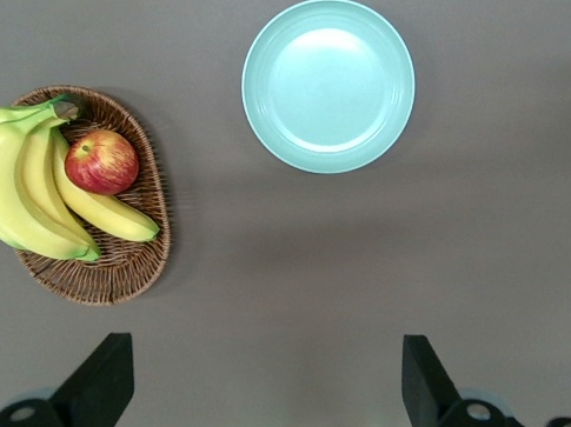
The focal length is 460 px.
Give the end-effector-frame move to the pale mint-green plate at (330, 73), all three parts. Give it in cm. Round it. right 5cm / up 14cm / forward 38cm
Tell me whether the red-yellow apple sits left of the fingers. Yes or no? yes
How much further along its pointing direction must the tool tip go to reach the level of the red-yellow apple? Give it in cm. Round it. approx. 34cm
